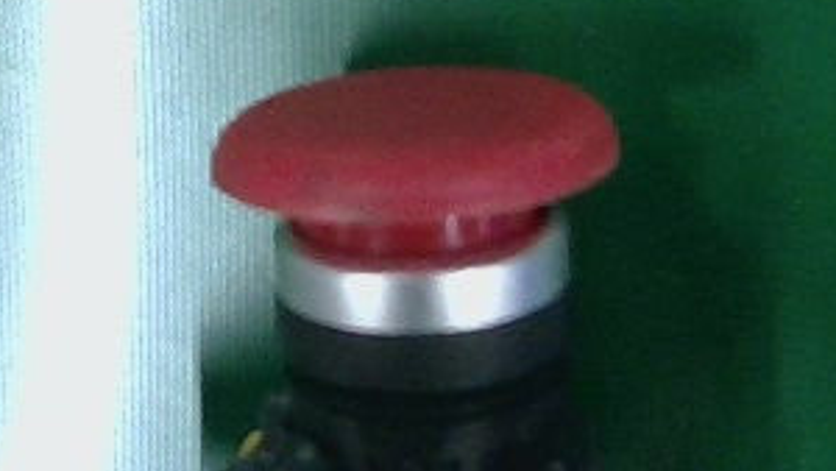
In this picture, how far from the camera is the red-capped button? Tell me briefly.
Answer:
Around 117 mm.
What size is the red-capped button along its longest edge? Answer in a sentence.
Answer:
I'd guess 39 mm.
